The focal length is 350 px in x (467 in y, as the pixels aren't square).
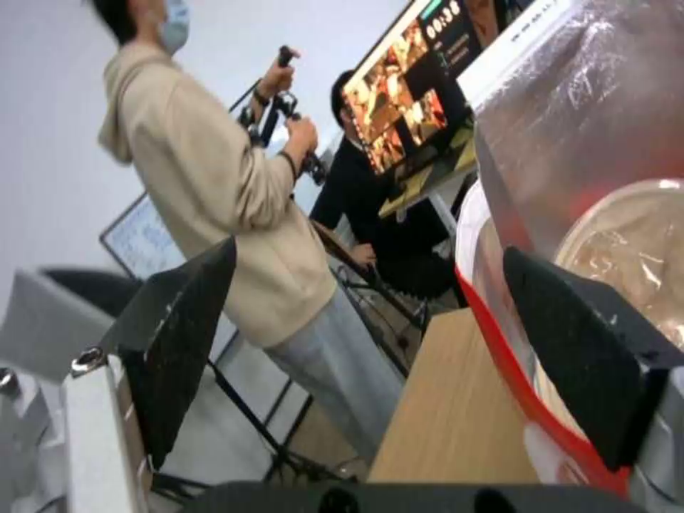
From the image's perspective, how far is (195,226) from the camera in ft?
2.86

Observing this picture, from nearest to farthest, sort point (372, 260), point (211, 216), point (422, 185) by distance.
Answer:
point (211, 216) < point (422, 185) < point (372, 260)

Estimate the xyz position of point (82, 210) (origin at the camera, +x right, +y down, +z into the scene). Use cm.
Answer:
(-176.1, -23.1, 232.0)

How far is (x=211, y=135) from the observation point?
2.724 feet

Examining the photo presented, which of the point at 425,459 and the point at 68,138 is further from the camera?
the point at 68,138

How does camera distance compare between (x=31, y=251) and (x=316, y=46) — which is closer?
(x=31, y=251)

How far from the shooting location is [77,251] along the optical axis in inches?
90.12

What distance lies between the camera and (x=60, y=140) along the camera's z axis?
2.29 metres

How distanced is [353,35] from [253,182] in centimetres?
292.3

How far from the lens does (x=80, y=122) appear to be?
2.35 metres

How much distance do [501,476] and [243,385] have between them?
240.7 centimetres

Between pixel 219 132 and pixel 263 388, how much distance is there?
6.906ft

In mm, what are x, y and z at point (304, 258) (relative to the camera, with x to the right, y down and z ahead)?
(-101, 5, 942)

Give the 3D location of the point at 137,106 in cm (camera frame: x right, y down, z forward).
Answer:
(-47.4, -26.1, 79.7)

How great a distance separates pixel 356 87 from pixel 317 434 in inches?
69.14

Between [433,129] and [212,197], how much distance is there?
0.90m

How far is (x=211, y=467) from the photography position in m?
2.49

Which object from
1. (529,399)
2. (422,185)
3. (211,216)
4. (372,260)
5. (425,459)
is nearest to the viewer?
(529,399)

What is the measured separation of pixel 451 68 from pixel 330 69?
2.27 m

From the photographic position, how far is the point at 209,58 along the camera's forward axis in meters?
2.82

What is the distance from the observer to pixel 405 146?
1504 mm

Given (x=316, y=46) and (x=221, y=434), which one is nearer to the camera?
(x=221, y=434)

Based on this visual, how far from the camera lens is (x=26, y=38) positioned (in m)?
2.26
